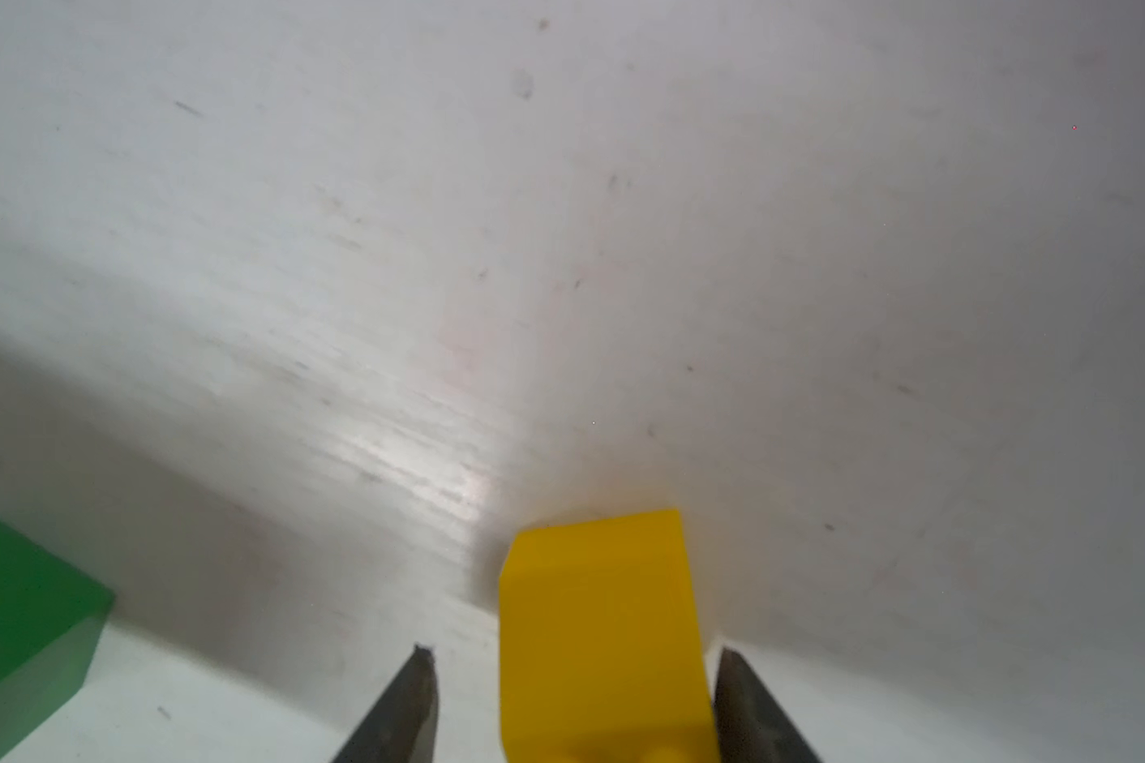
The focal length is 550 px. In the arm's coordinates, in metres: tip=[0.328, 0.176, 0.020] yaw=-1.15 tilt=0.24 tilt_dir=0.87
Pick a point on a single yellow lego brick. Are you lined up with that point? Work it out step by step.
Single yellow lego brick: pixel (599, 648)
Where the gripper would land: (567, 684)
Error right in the picture ≈ 0.006 m
Error up in the picture ≈ 0.016 m
Picture right, in the arm's axes = (cos(yaw), sin(yaw)) = (cos(-1.15), sin(-1.15)) = (0.408, -0.913)
Picture up, in the arm's axes = (-sin(yaw), cos(yaw)) = (0.913, 0.408)
Move = error right × picture right + error up × picture up = 0.006 × (0.408, -0.913) + 0.016 × (0.913, 0.408) = (0.017, 0.001) m
New position = tip + move = (0.328, 0.176) + (0.017, 0.001) = (0.345, 0.177) m
Distance to move = √(0.017² + 0.001²) = 0.017 m
Lined up (within 0.02 m)? 0.017 < 0.02, so yes
